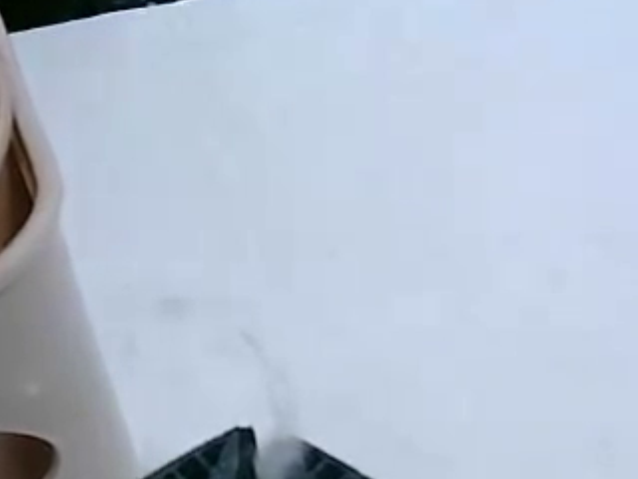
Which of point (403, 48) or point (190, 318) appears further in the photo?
point (403, 48)

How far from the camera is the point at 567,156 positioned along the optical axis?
0.343 metres

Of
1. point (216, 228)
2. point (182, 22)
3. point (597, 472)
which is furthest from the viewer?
point (182, 22)

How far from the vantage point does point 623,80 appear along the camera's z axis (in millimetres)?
370

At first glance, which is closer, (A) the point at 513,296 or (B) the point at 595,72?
(A) the point at 513,296

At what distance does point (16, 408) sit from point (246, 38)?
0.296 m

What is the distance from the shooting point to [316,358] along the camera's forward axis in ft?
0.941

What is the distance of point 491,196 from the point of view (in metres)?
0.331

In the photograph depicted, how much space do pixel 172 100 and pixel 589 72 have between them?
0.168m

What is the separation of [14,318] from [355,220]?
0.719ft

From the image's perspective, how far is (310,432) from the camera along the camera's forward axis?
26.9 cm

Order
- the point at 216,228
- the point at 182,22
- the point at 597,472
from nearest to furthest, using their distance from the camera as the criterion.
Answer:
the point at 597,472 → the point at 216,228 → the point at 182,22

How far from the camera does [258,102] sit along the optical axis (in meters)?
0.370

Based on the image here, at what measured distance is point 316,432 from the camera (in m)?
0.269

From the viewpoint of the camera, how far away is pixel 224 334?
294 millimetres

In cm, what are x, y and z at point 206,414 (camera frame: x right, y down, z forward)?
(-3.5, 5.4, 27.4)

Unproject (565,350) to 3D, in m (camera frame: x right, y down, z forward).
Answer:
(0.077, 0.035, 0.286)

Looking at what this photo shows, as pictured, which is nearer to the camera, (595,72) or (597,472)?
(597,472)

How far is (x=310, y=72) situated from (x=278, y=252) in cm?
9.8

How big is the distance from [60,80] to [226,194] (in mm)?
100

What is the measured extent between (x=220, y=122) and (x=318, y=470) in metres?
0.255

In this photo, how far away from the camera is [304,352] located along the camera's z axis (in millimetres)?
288

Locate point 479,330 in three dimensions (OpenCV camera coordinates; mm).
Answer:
(52, 29, 292)
